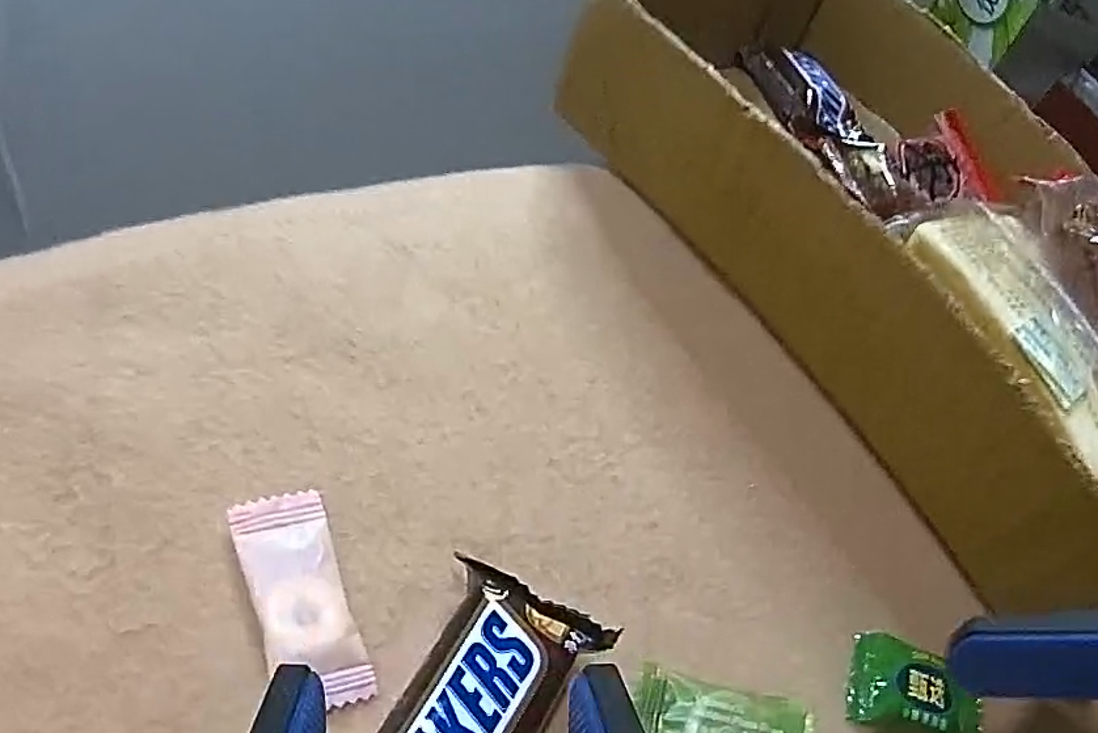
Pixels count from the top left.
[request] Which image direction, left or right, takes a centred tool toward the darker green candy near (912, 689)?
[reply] Right.
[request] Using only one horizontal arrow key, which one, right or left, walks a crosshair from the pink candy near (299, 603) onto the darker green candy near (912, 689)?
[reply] Right.
